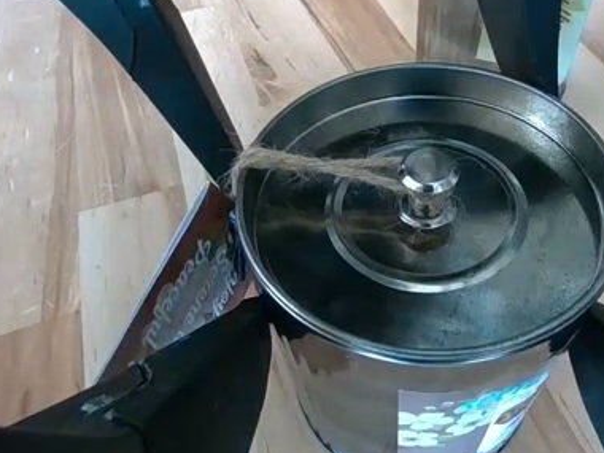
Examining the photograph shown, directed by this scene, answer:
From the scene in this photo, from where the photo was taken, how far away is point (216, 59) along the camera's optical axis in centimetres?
31.7

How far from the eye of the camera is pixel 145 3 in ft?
0.357

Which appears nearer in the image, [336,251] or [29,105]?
[336,251]

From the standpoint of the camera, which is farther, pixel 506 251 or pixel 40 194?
pixel 40 194

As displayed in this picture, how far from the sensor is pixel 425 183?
0.095m

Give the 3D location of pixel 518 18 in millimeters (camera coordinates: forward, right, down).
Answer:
(122, 54, -52)

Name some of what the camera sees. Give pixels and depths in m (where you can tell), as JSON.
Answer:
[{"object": "knob", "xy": [422, 185], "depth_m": 0.095}, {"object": "paper tag", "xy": [189, 298]}]

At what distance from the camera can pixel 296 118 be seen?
11.8 centimetres

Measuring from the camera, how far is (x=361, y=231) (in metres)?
0.100

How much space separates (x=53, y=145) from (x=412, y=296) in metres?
0.245

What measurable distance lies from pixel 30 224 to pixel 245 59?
0.483ft

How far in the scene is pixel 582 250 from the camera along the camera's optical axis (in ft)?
0.298

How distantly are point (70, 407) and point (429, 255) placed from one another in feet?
0.202

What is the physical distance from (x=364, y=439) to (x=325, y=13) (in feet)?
0.967

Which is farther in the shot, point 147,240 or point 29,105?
point 29,105

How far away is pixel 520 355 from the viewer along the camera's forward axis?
0.080 metres

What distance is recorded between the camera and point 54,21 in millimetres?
369

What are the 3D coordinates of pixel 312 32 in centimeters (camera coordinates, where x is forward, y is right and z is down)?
(32.5, 0.8, -12.0)
